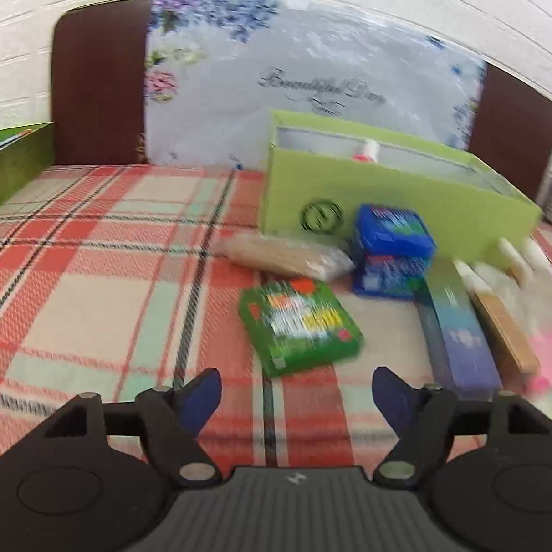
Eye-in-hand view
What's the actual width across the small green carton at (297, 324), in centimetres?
Approx. 6.0cm

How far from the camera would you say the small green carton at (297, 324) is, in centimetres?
Approx. 19.3cm

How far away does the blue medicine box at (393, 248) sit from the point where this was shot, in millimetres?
Approx. 229mm

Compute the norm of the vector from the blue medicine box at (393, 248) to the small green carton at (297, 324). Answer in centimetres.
Approx. 9.1cm

